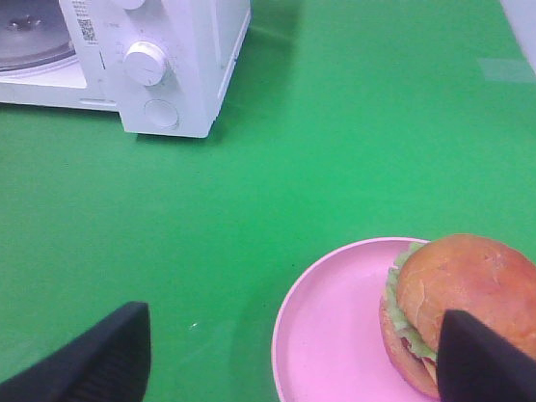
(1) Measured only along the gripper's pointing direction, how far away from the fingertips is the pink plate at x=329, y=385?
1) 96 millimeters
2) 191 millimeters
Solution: 2) 191 millimeters
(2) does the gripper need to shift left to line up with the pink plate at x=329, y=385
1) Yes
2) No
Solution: 2) No
